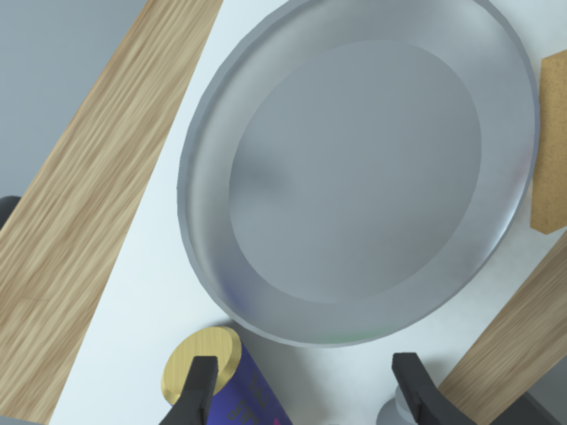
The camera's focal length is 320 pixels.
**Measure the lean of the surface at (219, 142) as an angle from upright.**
about 58 degrees

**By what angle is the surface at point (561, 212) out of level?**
about 0 degrees

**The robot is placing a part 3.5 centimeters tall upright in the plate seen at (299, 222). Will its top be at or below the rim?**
no

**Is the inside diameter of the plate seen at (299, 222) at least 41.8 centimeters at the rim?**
no

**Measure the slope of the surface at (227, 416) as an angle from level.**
about 12 degrees

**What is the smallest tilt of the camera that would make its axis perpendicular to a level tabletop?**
about 28 degrees

